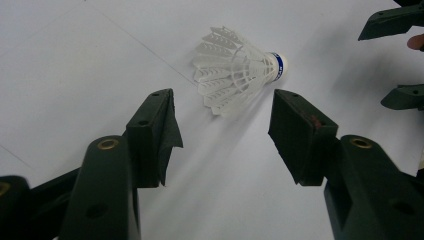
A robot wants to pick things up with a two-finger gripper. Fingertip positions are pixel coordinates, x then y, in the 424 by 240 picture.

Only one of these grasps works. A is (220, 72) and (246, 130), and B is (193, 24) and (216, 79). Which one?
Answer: B

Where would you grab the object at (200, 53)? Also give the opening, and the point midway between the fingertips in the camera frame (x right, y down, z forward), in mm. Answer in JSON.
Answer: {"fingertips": [[241, 118], [247, 38]], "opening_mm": 79, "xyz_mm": [29, -38, 186]}

